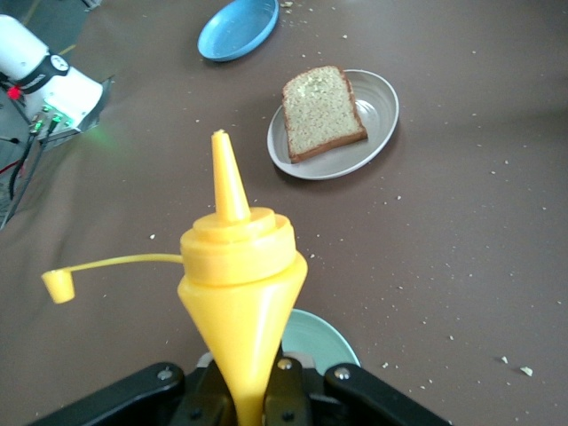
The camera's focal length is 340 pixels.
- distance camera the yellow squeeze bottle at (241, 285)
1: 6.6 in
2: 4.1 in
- 2
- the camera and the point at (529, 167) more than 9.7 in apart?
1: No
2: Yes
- 2
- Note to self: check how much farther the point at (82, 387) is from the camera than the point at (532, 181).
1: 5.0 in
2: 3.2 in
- 1
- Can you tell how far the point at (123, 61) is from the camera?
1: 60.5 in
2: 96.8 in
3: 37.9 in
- 3
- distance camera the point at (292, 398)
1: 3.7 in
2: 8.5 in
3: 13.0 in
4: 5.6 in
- 1
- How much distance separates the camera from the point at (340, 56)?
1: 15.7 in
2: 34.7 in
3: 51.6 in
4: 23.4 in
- 4
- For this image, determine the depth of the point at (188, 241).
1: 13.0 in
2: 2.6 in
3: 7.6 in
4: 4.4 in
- 4
